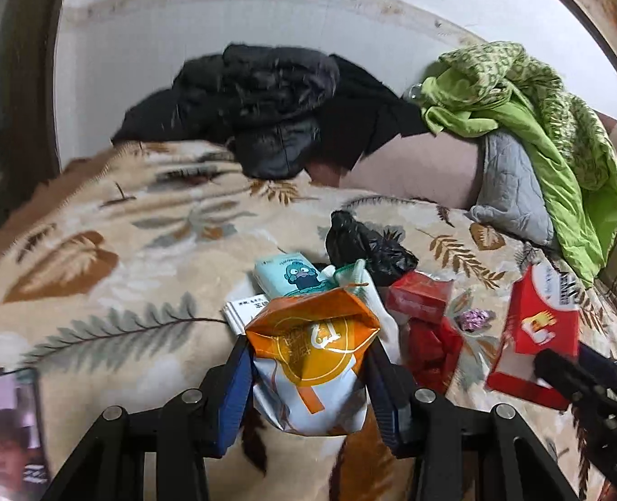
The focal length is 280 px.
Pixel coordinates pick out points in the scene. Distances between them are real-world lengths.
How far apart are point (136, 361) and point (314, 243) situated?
0.861 ft

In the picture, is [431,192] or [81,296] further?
[431,192]

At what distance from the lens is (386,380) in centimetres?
8.2

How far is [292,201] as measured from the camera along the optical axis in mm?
475

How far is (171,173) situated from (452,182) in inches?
25.97

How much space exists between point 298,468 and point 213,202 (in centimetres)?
37.8

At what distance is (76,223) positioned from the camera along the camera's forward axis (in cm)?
29.3

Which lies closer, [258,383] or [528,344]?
[258,383]

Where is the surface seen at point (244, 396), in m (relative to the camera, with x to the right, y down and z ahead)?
(-0.023, 0.051, 0.087)

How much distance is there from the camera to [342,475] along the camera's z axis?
5.39 inches

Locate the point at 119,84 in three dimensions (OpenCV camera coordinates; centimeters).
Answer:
(-62.2, -56.7, 64.3)

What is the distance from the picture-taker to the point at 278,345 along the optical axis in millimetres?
97

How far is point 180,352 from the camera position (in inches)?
7.73

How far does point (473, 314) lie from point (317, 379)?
0.267m

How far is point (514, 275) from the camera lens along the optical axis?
397 mm

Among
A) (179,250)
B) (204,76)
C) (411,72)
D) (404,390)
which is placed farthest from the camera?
(411,72)

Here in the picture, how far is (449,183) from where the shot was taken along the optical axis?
652 millimetres

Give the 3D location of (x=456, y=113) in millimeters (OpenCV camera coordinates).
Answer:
(405, -387, 629)

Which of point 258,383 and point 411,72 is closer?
point 258,383

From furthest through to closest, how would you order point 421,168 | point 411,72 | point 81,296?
point 411,72
point 421,168
point 81,296

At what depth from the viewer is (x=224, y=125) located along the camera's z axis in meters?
0.516

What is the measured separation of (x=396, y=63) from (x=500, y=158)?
44.9 centimetres

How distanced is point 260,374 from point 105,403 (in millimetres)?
151
